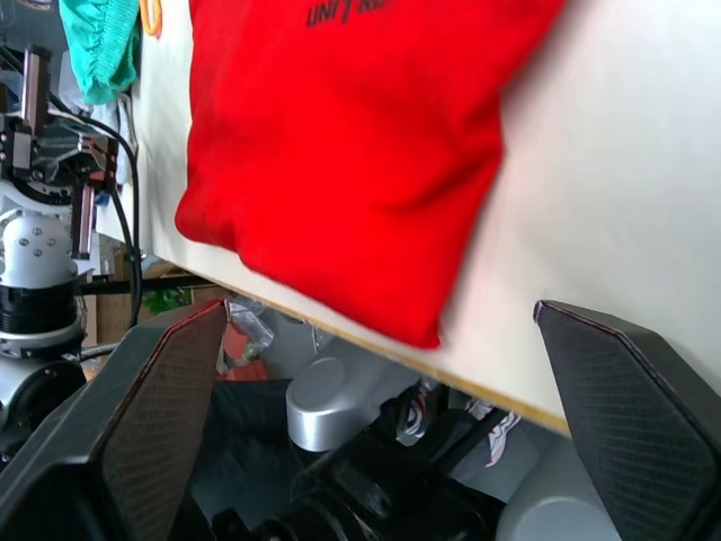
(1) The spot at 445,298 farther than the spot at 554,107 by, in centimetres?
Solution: 2.4
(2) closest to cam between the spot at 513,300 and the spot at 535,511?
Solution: spot at 513,300
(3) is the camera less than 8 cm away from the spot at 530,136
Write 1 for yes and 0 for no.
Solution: 0
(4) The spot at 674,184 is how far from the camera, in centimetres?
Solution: 8.5
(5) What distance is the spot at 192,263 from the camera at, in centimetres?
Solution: 32.9
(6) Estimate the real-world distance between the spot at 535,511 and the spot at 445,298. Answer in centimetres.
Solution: 18.3
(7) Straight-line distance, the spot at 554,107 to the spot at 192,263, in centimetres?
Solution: 28.8
